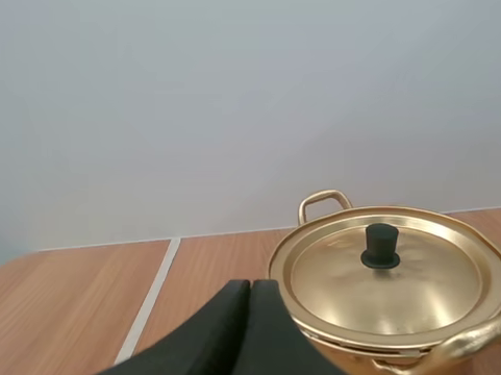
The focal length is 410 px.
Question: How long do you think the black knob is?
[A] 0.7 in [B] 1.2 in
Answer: B

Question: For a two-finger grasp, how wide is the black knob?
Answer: 0.8 in

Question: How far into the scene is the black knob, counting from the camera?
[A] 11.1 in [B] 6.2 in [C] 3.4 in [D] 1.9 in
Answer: A

